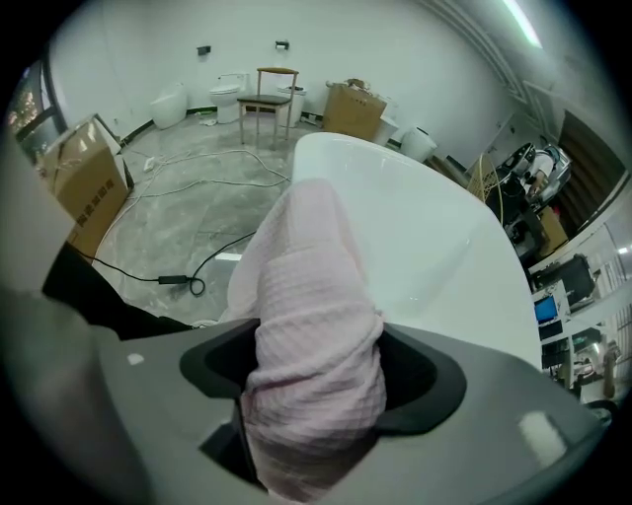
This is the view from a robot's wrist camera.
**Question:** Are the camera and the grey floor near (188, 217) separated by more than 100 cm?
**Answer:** No.

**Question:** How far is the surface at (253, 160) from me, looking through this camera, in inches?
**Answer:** 40.4 in.

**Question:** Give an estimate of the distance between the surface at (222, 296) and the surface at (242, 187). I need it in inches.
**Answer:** 26.6 in.

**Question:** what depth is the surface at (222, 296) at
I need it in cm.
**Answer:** 53.1 cm.

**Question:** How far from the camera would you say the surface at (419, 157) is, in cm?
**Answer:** 190.1 cm.

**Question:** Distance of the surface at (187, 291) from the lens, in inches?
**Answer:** 19.4 in.

